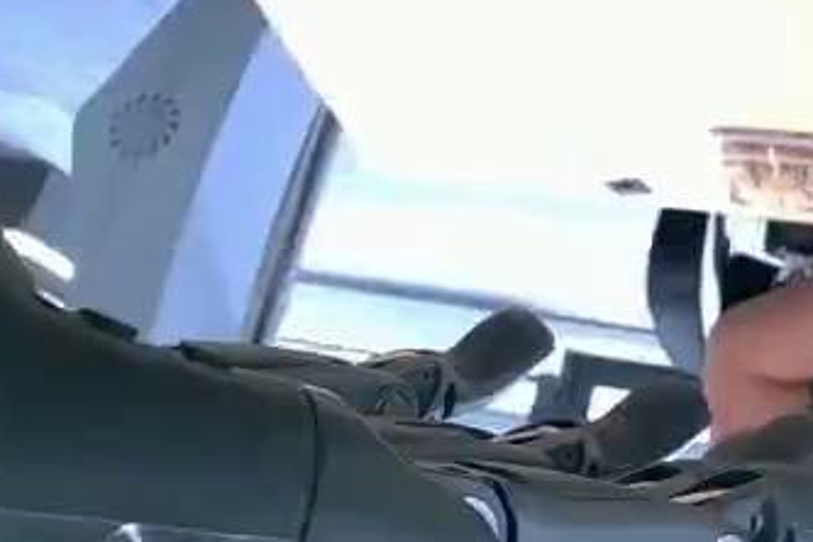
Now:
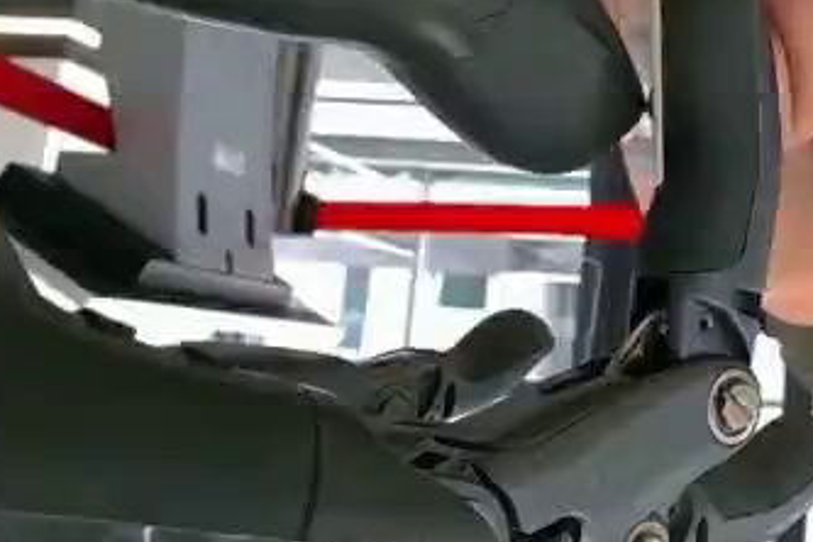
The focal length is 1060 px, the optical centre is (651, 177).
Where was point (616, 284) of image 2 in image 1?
out of view
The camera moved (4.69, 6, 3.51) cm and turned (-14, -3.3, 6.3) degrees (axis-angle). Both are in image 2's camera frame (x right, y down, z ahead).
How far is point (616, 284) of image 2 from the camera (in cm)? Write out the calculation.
Same point in image 1: out of view, so can't triangulate
Estimated depth ≈ 325.6 cm
